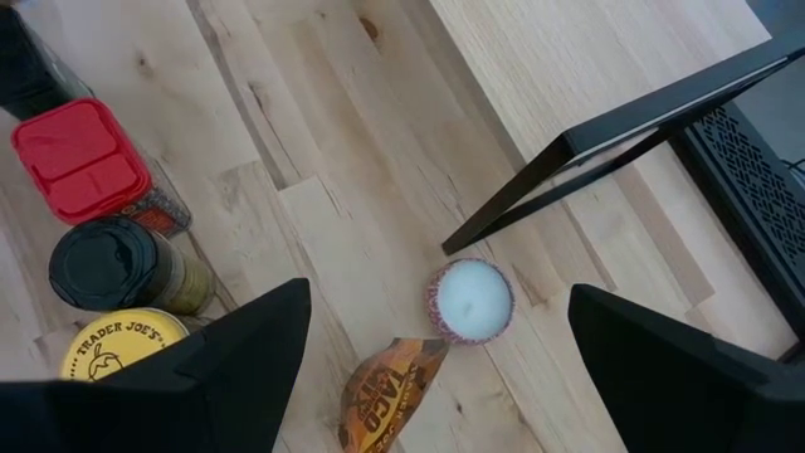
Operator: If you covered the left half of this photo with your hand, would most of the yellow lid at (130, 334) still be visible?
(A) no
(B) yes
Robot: A
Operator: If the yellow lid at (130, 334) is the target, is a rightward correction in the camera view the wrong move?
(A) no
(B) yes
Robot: B
